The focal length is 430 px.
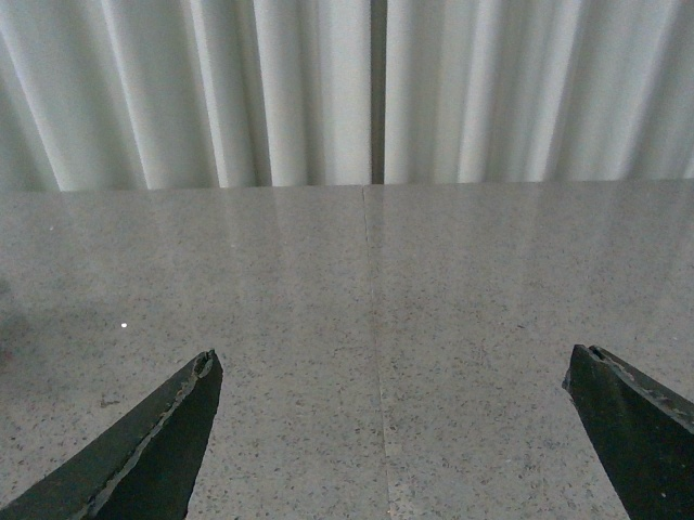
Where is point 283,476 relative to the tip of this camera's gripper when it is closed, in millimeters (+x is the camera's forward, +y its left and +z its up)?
(148, 45, -100)

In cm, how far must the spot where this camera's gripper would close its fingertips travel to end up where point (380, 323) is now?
27.1

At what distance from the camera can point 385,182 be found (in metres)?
0.682

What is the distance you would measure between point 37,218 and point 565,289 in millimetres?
648

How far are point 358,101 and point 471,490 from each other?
52.8 cm

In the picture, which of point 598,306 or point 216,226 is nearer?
point 598,306

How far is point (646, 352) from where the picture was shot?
13.19 inches

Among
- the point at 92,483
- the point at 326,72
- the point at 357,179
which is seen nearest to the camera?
the point at 92,483

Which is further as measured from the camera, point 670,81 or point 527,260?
point 670,81

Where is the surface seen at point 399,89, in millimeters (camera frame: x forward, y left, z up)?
(613, -74, 251)

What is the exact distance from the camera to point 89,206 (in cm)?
60.3

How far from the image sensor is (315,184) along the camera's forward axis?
2.317 ft

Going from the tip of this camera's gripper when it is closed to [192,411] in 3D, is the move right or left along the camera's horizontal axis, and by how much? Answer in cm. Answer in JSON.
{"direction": "left", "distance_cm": 3.8}

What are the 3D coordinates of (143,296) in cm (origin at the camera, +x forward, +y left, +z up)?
(41.1, 19.5, -3.0)

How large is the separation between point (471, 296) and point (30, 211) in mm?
594

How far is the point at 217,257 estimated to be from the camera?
18.69 inches

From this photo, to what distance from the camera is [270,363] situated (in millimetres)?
329

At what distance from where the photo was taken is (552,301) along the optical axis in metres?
0.394

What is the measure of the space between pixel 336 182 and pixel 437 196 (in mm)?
167

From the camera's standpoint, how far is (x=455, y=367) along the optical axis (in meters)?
0.322

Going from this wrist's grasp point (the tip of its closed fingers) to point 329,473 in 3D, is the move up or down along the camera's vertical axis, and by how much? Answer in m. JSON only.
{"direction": "down", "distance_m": 0.099}

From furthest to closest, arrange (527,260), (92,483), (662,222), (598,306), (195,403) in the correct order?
(662,222) > (527,260) > (598,306) > (195,403) > (92,483)

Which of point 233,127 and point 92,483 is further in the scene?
point 233,127

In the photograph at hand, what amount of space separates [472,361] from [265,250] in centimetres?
26.1

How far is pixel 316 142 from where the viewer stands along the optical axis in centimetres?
67.2

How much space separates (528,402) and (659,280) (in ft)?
0.796

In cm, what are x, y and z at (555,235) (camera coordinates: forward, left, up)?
(50.9, -24.7, 3.5)
